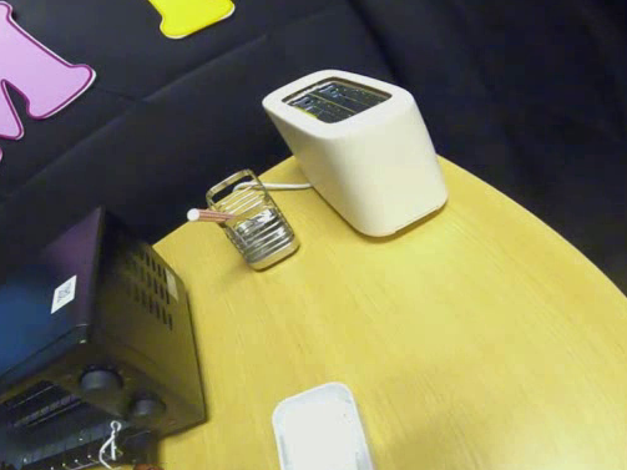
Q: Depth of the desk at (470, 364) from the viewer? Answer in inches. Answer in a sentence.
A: The desk at (470, 364) sits 12.8in from the camera.
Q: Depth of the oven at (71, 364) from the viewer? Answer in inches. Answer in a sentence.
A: The oven at (71, 364) sits 10.3in from the camera.
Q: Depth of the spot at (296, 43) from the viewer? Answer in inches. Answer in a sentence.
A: The spot at (296, 43) sits 30.4in from the camera.
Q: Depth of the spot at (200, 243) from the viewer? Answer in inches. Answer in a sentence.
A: The spot at (200, 243) sits 26.9in from the camera.
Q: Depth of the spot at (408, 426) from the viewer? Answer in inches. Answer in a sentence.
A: The spot at (408, 426) sits 11.8in from the camera.
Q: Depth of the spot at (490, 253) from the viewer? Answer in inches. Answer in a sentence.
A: The spot at (490, 253) sits 16.3in from the camera.
